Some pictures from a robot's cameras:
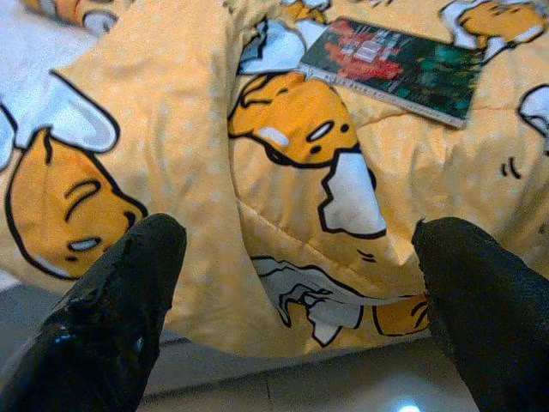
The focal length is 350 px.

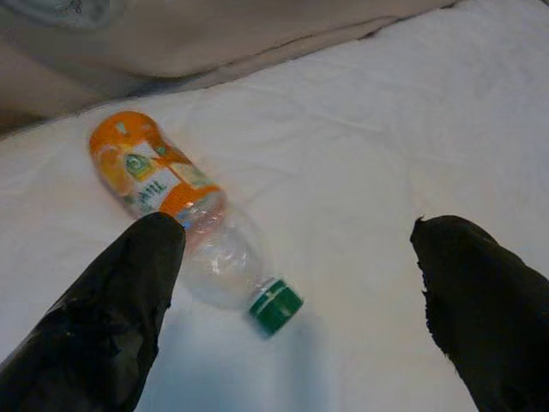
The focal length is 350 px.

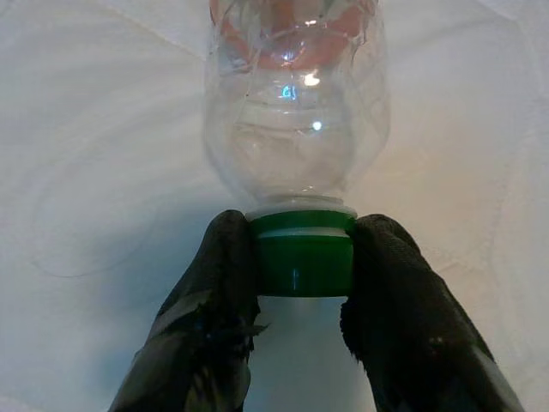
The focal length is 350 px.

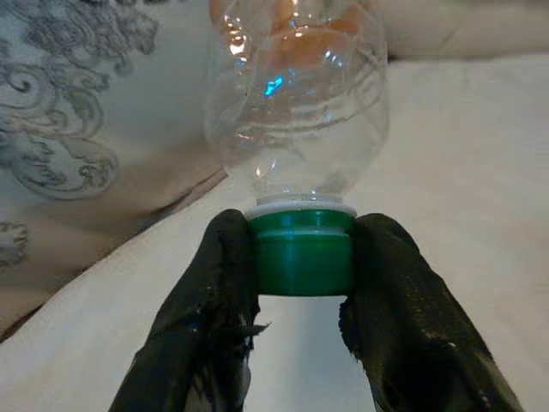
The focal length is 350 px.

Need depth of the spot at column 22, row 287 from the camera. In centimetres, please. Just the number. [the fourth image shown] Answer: 38.0
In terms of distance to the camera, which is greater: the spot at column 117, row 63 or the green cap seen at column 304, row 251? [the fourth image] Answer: spot at column 117, row 63
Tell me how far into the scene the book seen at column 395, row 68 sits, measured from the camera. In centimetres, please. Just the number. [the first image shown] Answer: 42.4
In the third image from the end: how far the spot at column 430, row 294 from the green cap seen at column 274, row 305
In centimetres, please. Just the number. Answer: 14.4
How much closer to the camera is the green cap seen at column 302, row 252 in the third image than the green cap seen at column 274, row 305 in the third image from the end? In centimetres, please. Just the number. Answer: 14.6
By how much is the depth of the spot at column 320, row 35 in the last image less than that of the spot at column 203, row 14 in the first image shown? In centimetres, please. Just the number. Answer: 29.3
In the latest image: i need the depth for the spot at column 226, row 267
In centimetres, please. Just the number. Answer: 7.2
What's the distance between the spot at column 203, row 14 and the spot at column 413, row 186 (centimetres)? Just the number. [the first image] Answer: 30.6
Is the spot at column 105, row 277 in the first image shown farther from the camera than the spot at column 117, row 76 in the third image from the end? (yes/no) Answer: no
